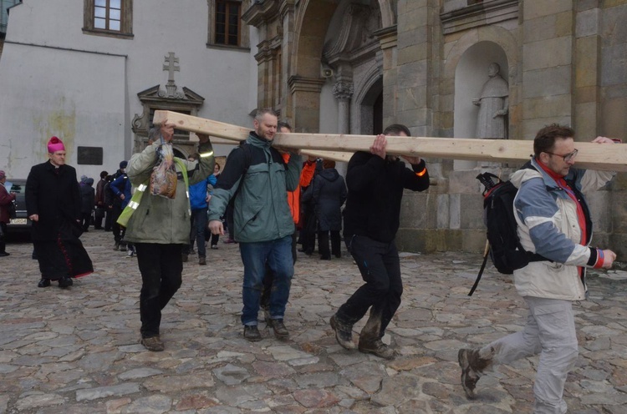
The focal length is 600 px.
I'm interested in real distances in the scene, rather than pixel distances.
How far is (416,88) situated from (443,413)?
28.3 ft

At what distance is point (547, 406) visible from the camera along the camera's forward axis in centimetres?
307

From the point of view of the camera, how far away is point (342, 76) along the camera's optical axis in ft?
54.6

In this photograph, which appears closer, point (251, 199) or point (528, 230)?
point (528, 230)

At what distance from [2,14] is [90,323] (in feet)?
82.2

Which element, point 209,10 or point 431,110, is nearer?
point 431,110

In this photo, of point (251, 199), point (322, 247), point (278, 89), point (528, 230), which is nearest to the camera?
point (528, 230)

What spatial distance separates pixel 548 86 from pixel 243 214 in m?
6.32

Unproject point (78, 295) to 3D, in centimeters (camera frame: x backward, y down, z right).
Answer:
(-689, 102, -269)

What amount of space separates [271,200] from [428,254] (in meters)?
6.65

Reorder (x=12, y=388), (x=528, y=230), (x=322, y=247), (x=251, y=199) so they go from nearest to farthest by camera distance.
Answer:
(x=528, y=230), (x=12, y=388), (x=251, y=199), (x=322, y=247)

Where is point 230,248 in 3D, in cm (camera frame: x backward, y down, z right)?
(-1215, 83, -168)

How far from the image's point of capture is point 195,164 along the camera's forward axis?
507 centimetres

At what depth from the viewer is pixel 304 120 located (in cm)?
1681

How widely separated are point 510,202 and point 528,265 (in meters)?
0.35

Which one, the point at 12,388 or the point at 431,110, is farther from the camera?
the point at 431,110

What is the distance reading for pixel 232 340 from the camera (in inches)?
192

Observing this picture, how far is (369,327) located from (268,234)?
1.05m

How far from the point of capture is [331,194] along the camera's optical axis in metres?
10.2

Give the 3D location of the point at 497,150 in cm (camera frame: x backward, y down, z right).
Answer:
(-348, -33, 107)

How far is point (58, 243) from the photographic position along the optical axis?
24.2ft

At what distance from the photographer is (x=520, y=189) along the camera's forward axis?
3.13 meters

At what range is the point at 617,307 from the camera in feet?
20.4
